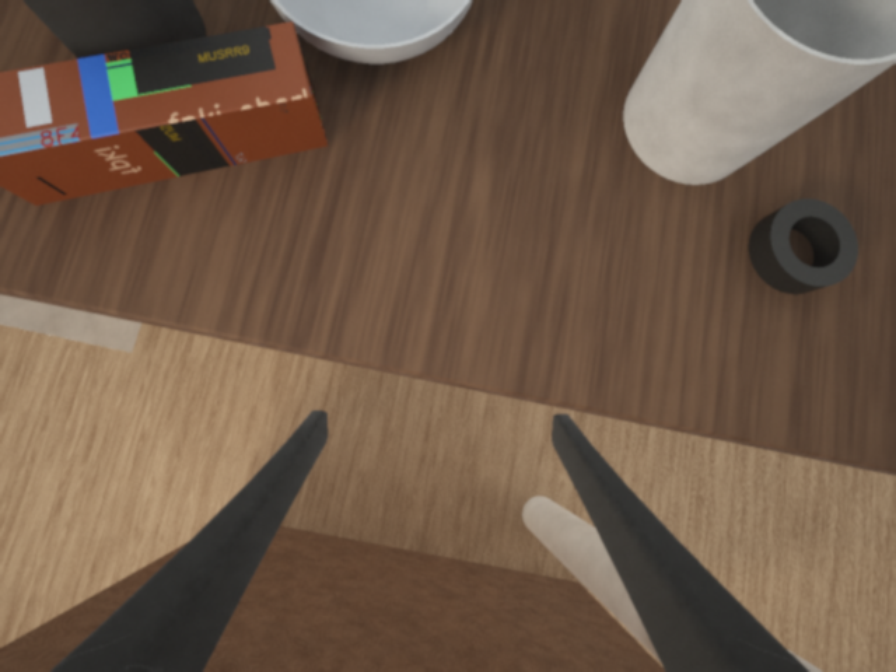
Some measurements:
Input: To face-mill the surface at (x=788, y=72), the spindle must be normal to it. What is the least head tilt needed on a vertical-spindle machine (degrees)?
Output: Approximately 89°.
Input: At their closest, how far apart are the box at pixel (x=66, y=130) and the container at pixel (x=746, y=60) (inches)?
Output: Approximately 7.3 in.
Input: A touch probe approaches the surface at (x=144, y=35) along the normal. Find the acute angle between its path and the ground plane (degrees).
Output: Approximately 0°.
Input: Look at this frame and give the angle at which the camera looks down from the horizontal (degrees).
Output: Approximately 80°.
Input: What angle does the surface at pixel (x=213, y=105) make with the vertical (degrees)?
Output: Approximately 88°.
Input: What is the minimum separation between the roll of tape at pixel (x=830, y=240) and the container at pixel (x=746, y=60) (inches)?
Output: Approximately 1.3 in.
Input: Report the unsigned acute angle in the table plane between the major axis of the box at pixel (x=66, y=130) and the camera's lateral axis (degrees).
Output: Approximately 15°.
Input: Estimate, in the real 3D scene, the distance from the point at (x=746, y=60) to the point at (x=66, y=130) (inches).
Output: Approximately 12.6 in.
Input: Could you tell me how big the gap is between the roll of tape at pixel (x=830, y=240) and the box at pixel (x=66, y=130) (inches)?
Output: Approximately 10.6 in.
